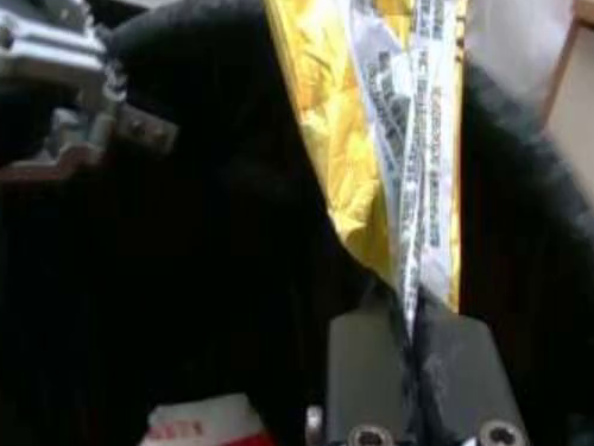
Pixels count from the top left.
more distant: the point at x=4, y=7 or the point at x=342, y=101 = The point at x=4, y=7.
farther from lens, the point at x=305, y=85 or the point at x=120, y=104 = The point at x=120, y=104.
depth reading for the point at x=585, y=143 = 21.3 inches.
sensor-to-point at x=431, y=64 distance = 5.0 inches.
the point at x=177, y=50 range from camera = 9.6 inches.
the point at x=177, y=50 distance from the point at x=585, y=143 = 17.2 inches.
